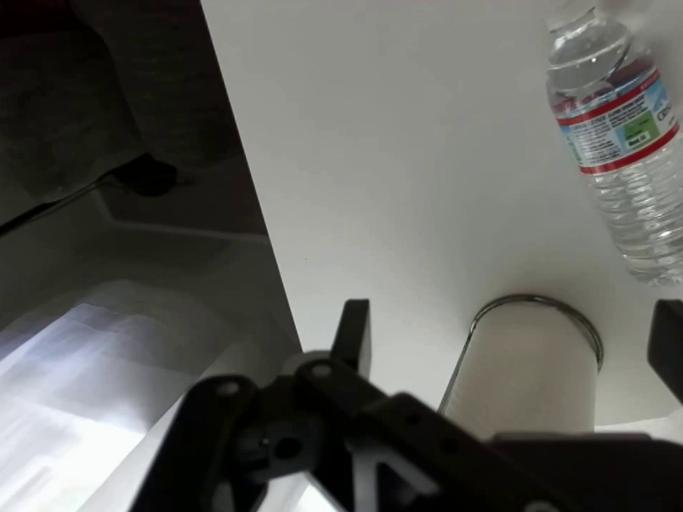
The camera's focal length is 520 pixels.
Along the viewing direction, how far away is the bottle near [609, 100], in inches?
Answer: That's 12.0 inches.
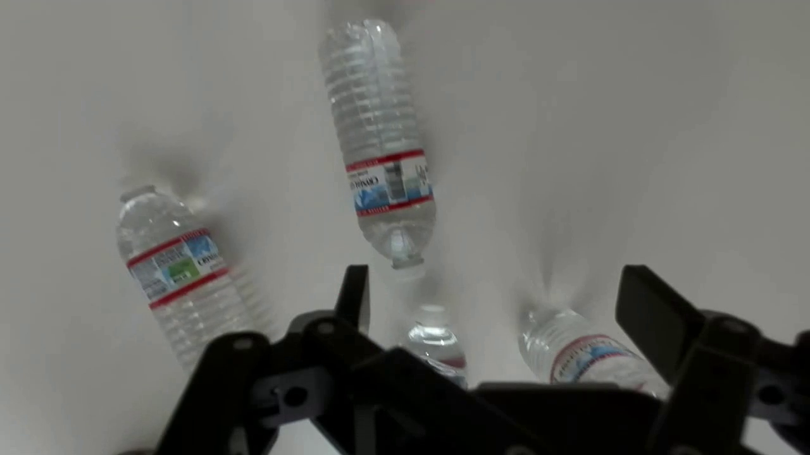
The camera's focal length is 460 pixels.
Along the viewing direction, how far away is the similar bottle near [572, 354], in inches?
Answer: That's 11.9 inches.
